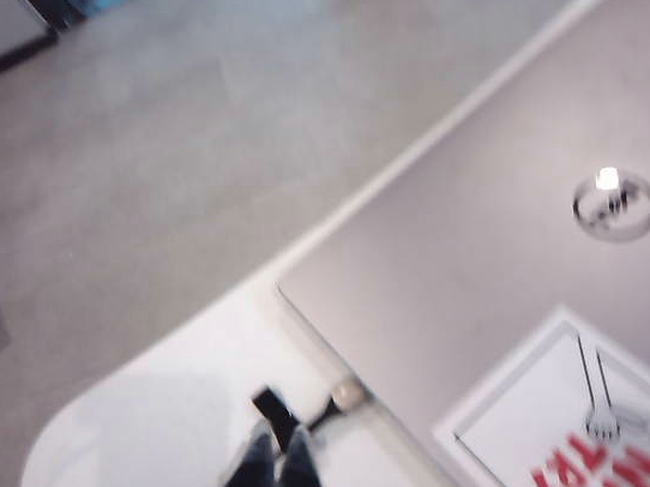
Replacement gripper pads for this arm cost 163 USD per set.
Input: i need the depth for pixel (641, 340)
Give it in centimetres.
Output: 25.1
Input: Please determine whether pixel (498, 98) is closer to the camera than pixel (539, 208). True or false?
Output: false
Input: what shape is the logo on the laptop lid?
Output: The logo is a round ring with letters inside it.
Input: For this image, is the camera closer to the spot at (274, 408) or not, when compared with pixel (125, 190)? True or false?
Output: true
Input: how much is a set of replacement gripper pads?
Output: 163 USD
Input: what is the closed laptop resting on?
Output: a white table
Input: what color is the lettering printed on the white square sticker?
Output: red
